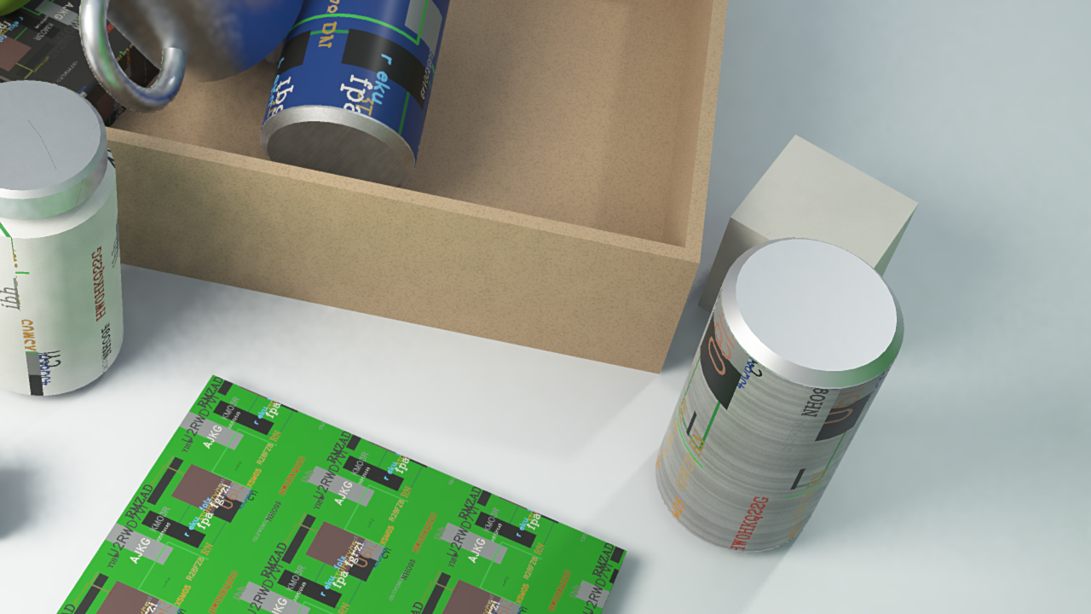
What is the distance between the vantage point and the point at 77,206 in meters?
0.615

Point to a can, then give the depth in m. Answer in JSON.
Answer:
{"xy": [776, 391], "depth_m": 0.611}

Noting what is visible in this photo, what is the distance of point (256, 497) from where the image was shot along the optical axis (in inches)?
26.28

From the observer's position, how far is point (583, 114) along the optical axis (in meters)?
0.825

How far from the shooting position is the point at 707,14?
2.605 feet

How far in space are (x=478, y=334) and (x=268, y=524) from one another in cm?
12.9

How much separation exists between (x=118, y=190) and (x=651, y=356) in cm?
22.6

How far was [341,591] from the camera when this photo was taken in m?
0.649

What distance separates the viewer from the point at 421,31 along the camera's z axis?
751mm

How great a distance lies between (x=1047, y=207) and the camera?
84.0 centimetres

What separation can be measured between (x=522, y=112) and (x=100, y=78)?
21.6 cm

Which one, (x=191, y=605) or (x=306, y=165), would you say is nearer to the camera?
(x=191, y=605)

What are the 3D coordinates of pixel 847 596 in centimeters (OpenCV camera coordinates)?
(11.8, 11.3, 69.3)

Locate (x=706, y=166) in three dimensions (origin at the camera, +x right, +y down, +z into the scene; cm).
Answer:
(6.5, -5.7, 71.7)

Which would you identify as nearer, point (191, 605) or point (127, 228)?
point (191, 605)

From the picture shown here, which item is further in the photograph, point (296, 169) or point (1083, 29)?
point (1083, 29)

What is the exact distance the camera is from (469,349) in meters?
0.736

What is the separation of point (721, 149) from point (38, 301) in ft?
1.099
